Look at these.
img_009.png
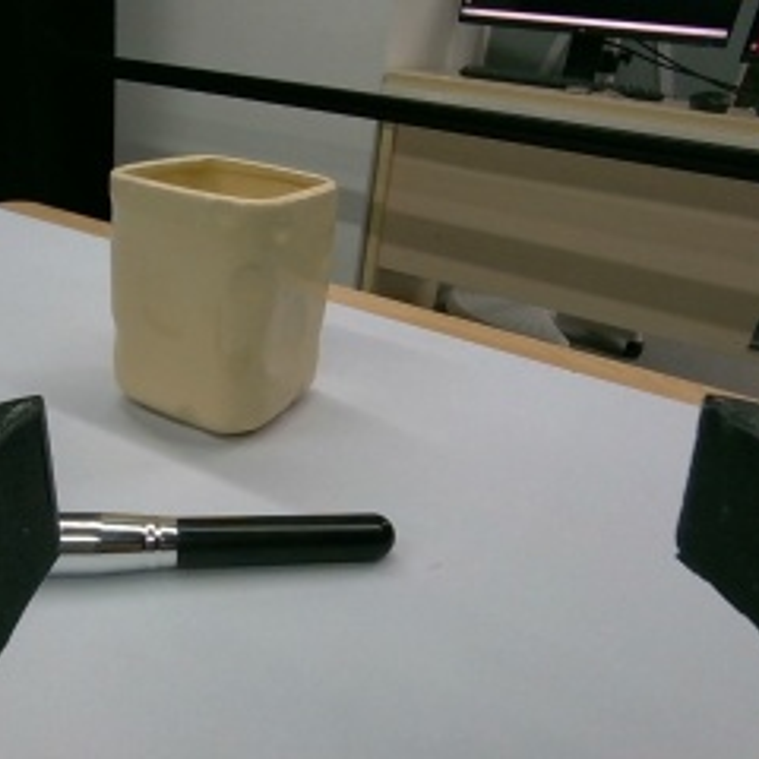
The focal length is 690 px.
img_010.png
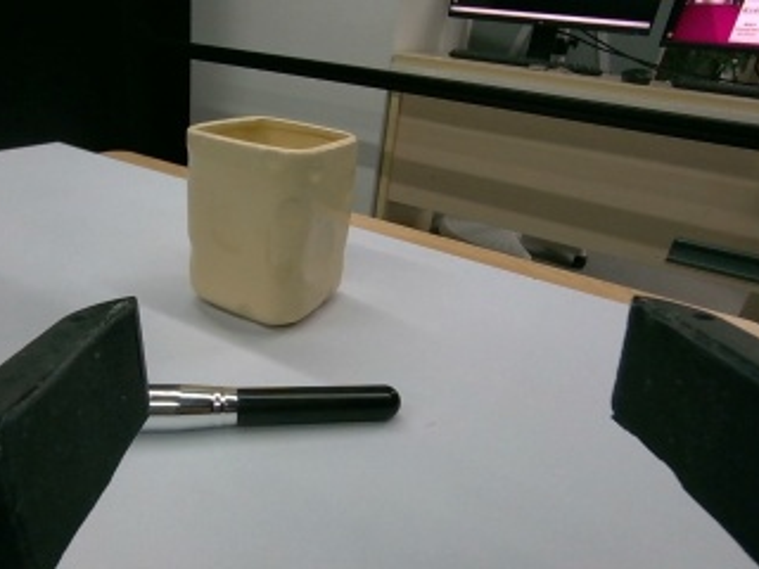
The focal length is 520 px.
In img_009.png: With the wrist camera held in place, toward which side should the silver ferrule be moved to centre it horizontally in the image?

right

